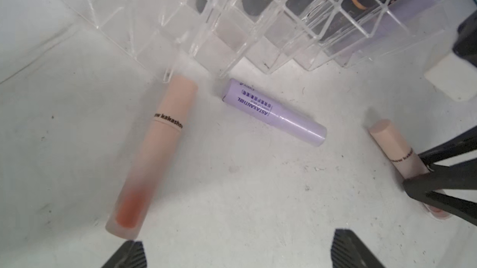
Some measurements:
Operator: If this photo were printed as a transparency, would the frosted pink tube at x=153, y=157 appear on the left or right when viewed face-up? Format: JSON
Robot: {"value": "left"}
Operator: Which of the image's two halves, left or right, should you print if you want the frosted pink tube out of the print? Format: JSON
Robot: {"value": "right"}
